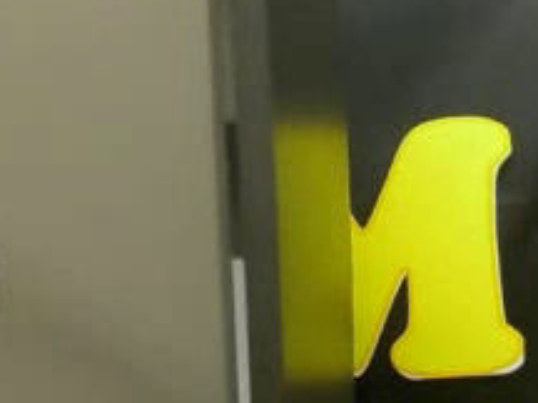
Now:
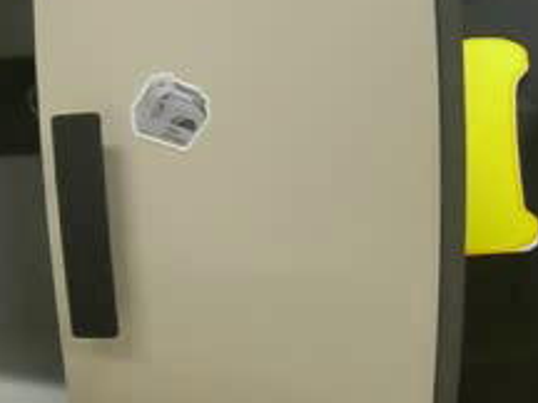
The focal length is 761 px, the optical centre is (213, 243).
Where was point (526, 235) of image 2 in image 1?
[508, 353]
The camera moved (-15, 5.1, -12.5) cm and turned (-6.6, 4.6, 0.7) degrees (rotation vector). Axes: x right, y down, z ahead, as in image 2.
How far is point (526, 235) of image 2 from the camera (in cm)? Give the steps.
Same point in image 1: (508, 353)
Lens distortion: too large to triangulate
Depth by eye ~ 97.5 cm
